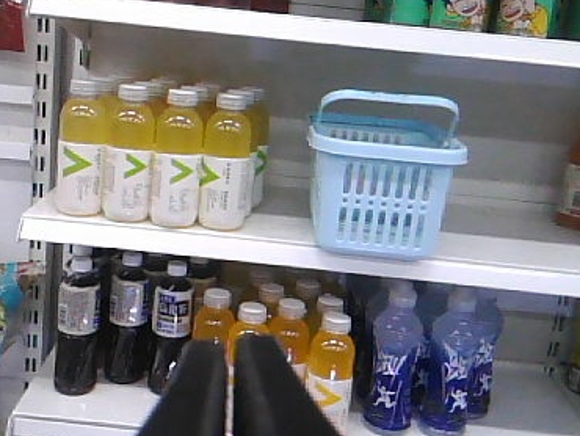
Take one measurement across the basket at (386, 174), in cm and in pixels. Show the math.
Physical span: about 16.9 cm
Edge pixels: (314, 169), (452, 180)
Apparent span = sqrt((452 - 314)^2 + (180 - 169)^2) = 138 px
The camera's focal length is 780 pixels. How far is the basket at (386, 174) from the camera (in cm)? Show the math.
Depth = focal length * physical span / apparent span = 780 * 16.9 / 138 = 95.5 cm
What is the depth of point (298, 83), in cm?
132.5
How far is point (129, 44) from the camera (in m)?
1.326
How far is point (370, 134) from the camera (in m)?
1.177
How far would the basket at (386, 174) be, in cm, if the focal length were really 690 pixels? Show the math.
Depth = focal length * physical span / apparent span = 690 * 16.9 / 138 = 84.5 cm
